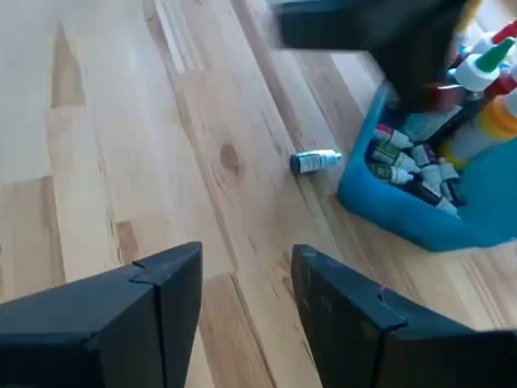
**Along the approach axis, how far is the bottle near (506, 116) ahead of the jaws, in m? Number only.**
0.192

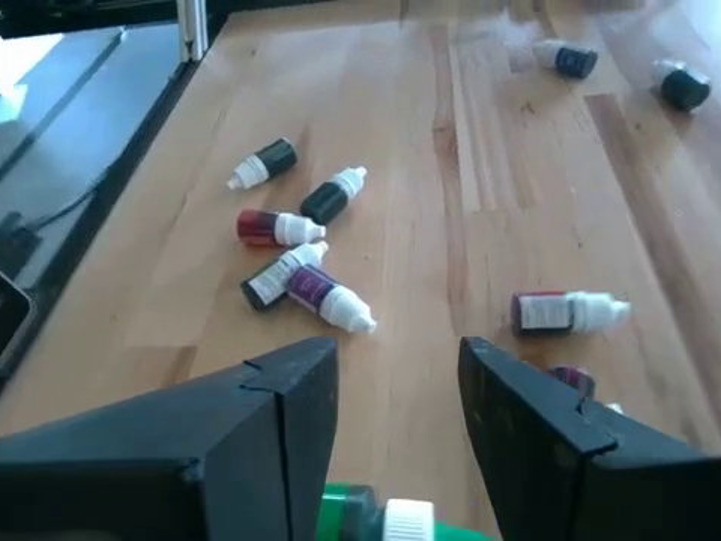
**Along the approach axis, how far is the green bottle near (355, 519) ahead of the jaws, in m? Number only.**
0.017

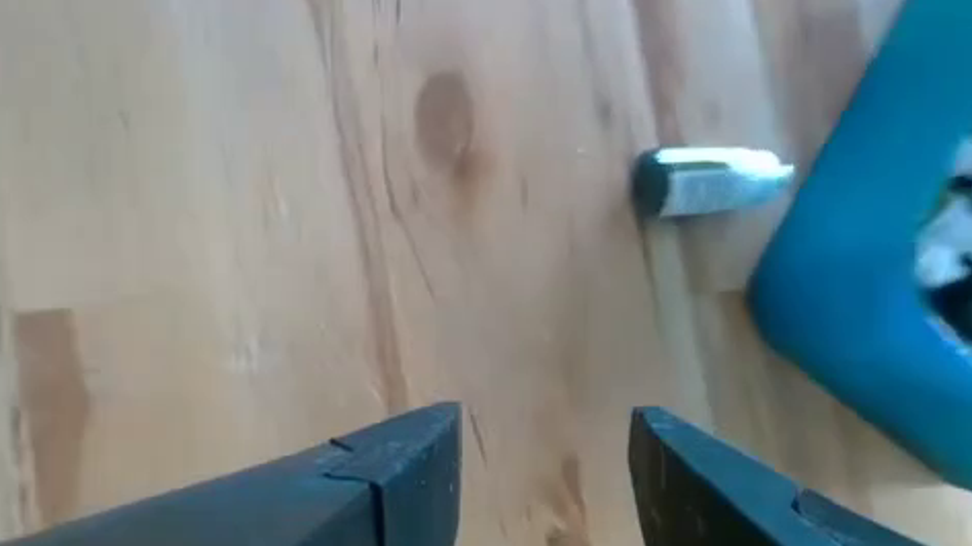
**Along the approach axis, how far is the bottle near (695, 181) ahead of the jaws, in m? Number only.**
0.090

